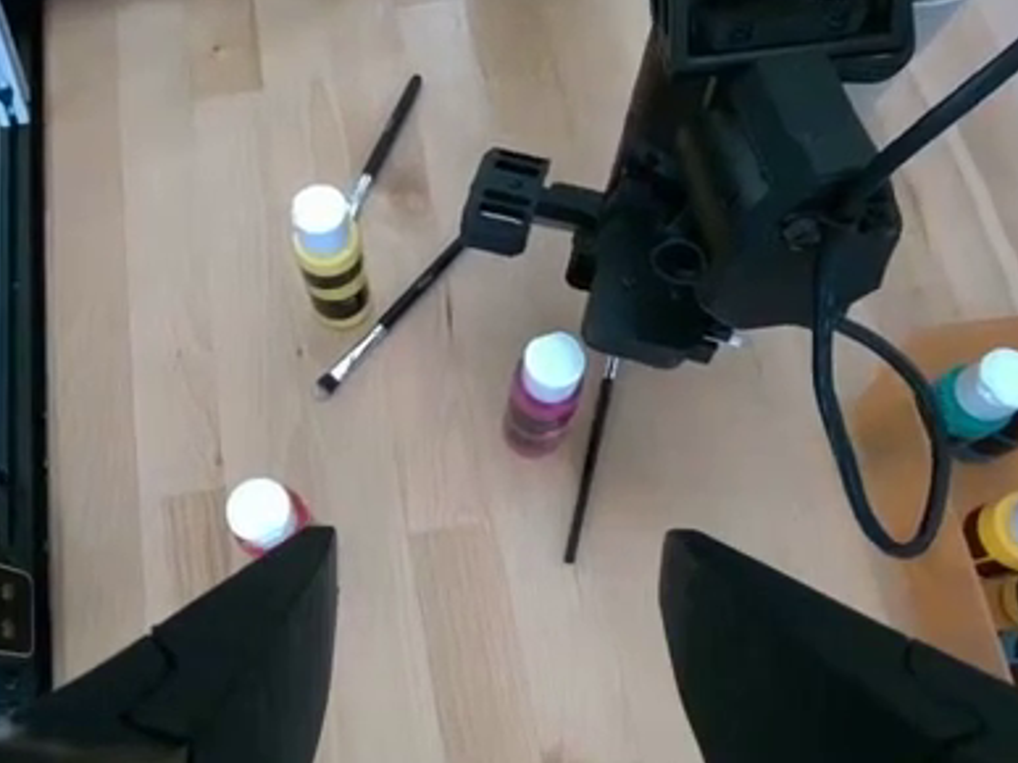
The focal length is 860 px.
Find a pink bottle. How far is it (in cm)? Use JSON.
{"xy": [545, 395], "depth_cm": 38.1}
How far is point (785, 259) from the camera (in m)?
0.288
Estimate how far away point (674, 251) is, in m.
0.332
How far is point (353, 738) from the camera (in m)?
0.421
